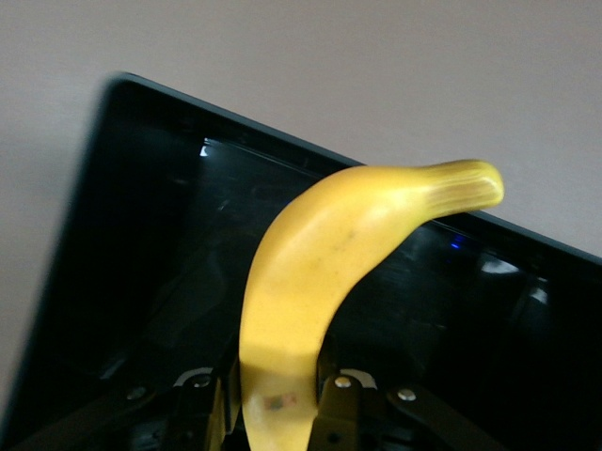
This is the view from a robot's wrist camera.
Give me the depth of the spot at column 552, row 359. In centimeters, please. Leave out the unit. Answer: 26.5
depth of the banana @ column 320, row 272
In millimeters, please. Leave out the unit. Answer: 123
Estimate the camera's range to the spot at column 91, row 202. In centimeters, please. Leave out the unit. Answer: 20.1
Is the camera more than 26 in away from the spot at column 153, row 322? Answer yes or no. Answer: no
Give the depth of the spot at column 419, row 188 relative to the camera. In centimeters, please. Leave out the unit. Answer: 12.1
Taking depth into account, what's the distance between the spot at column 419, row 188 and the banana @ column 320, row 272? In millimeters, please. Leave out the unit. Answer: 43
